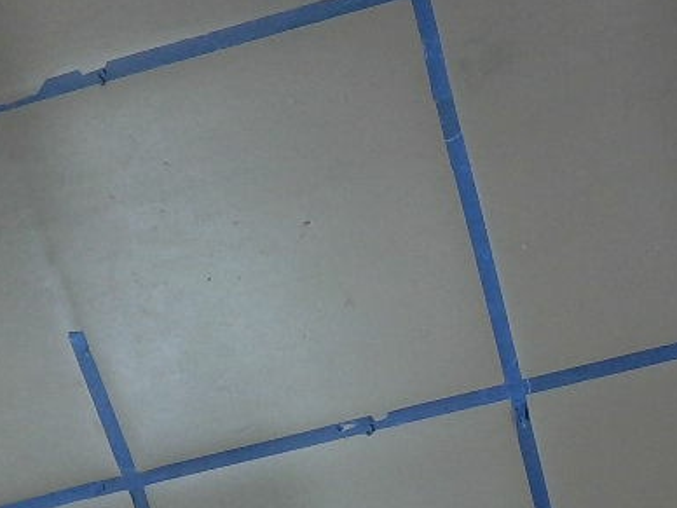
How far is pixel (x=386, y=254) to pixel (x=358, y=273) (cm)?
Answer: 2.0cm
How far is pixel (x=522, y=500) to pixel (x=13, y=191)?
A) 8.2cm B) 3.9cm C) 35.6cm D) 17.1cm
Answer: C
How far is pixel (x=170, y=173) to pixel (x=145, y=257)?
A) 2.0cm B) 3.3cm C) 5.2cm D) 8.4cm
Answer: C
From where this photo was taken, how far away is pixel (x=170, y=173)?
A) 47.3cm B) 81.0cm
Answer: A
